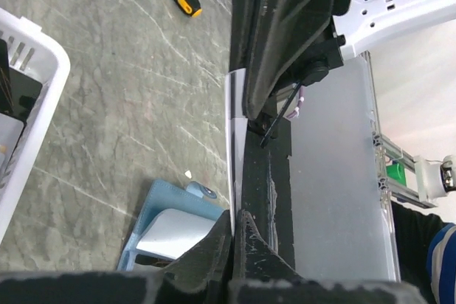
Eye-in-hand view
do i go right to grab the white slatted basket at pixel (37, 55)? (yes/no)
no
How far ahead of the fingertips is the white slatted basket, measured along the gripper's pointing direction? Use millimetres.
156 millimetres
